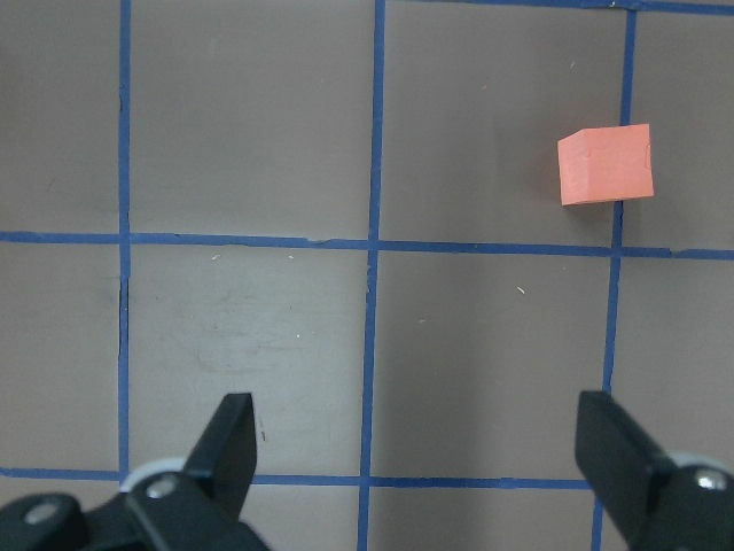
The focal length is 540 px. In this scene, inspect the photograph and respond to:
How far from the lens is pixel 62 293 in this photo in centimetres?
51.3

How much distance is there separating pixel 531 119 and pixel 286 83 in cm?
23.6

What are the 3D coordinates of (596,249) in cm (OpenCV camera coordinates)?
(21.6, -2.4, 52.5)

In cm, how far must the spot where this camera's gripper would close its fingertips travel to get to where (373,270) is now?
36.3

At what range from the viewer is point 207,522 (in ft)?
0.28

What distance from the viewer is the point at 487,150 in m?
0.52

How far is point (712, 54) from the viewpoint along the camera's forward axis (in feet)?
1.69

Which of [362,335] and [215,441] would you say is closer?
[215,441]

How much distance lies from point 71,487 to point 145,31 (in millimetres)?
445

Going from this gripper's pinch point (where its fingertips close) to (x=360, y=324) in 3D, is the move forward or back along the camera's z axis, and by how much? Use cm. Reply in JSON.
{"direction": "forward", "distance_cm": 36.4}

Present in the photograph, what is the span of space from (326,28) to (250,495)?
0.46m

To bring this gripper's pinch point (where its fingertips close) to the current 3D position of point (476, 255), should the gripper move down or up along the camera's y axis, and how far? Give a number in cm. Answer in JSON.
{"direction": "up", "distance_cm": 5.6}

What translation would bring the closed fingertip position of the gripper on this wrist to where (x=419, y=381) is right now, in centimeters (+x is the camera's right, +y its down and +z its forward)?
(3.1, 6.8, 36.9)

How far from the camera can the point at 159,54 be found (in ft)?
1.64

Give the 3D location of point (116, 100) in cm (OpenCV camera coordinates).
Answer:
(-24.3, -16.2, 50.1)

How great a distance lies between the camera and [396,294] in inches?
20.54

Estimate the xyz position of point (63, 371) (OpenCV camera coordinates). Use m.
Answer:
(-0.303, 0.095, 0.518)

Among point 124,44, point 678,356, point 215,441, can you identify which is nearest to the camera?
point 215,441

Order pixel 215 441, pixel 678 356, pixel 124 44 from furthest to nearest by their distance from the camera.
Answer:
pixel 678 356 → pixel 124 44 → pixel 215 441

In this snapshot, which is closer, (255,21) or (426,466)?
(255,21)

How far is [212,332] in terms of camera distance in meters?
0.52

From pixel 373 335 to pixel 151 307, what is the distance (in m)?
0.21

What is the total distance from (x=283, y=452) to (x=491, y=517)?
0.719 ft

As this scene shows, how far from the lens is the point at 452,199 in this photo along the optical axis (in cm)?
51.7

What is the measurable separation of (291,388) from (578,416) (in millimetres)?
413

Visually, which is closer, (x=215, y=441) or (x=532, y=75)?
(x=215, y=441)

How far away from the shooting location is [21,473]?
0.52 m
